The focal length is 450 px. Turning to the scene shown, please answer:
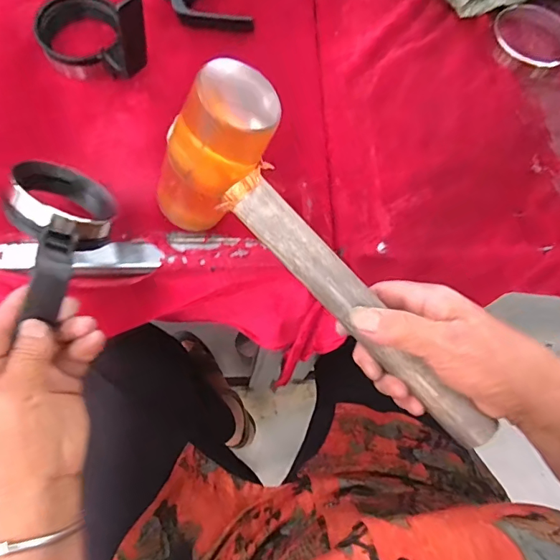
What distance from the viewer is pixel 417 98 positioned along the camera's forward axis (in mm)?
403

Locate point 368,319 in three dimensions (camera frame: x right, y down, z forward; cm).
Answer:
(5.3, 2.6, 28.1)

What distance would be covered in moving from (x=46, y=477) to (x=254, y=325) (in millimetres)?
240

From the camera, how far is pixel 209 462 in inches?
15.99

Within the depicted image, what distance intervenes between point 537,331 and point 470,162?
0.950m

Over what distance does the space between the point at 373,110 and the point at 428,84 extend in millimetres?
52

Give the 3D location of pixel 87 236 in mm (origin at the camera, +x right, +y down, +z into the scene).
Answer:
(-136, -29, 315)

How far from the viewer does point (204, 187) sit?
0.967 feet

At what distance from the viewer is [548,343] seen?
3.781 feet

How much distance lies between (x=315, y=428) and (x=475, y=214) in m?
0.280

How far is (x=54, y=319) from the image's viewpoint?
27.7cm

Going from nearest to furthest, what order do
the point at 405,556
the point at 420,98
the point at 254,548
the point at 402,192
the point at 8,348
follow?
the point at 405,556, the point at 8,348, the point at 254,548, the point at 402,192, the point at 420,98

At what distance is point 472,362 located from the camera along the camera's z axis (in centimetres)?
26.1

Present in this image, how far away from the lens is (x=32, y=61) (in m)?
0.403

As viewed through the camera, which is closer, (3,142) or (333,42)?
(3,142)

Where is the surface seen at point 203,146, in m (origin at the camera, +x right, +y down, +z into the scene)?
(-0.046, -0.077, 0.275)

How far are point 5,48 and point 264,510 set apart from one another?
45.5cm

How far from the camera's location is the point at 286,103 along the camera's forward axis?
1.336 feet

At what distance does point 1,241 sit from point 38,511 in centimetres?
20.1

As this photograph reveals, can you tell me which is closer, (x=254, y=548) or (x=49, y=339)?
(x=49, y=339)

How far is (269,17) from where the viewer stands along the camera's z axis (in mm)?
443

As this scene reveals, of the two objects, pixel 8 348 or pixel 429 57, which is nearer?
pixel 8 348

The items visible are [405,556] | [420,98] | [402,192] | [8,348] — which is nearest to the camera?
[405,556]
